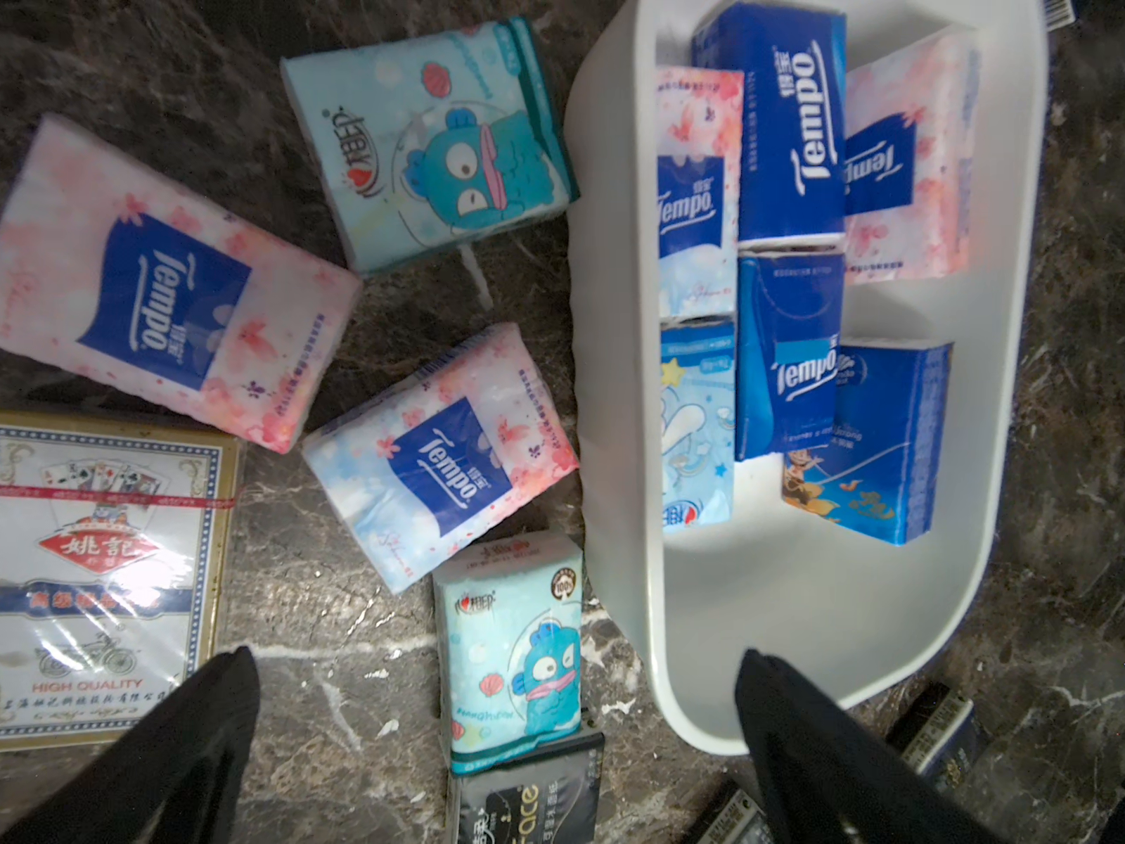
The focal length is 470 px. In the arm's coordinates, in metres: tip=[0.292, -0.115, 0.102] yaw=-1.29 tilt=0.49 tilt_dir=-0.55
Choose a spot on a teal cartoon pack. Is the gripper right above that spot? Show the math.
Teal cartoon pack: at (428, 121)
Spot straight below the gripper: (439, 555)
Error right in the image ~ -0.001 m
Error up in the image ~ 0.119 m
Image right, in the arm's axes = (cos(yaw), sin(yaw)) = (cos(-1.29), sin(-1.29)) = (0.277, -0.961)
Image up, in the arm's axes = (-sin(yaw), cos(yaw)) = (0.961, 0.277)
Move = error right * image right + error up * image up = -0.001 * (0.277, -0.961) + 0.119 * (0.961, 0.277) = (0.114, 0.034) m
Goal = tip + move = (0.292, -0.115) + (0.114, 0.034) = (0.406, -0.081) m
Distance to move = sqrt(0.114**2 + 0.034**2) = 0.119 m
Lined up (within 0.02 m)? 0.119 >= 0.02, so no
